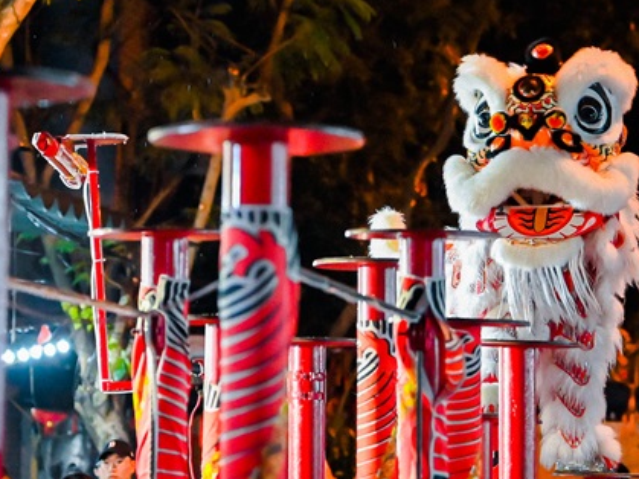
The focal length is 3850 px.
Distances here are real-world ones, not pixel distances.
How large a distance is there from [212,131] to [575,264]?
10.6 meters

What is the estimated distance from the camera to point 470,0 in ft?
132

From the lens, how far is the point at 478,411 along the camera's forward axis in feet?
48.2

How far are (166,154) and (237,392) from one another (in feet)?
92.1

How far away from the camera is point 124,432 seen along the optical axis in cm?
3334

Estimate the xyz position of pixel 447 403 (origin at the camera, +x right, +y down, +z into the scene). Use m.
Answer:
(0.47, 0.61, 14.26)

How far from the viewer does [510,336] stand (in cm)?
1746

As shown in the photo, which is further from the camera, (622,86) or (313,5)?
(313,5)

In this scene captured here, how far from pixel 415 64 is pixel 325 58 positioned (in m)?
6.28

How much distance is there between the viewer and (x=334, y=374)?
3927 cm

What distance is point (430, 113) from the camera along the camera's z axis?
39538 mm

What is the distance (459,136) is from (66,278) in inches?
293

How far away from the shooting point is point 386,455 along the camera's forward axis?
14774 millimetres

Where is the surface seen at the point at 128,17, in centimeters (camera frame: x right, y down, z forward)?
(-179, -209, 3618)

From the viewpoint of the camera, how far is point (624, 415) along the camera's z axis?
55855mm

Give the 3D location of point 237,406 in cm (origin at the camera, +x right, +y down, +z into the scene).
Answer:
(-20, 40, 920)

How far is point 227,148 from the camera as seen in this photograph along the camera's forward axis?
30.8 feet

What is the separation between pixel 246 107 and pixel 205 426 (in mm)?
17303

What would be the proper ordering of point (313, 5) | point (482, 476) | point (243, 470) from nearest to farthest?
point (243, 470) → point (482, 476) → point (313, 5)

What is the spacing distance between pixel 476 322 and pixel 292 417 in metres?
4.02

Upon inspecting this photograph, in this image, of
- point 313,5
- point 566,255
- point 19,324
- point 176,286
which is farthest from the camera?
point 19,324

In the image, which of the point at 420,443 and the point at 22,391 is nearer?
the point at 420,443

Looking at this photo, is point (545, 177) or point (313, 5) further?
point (313, 5)
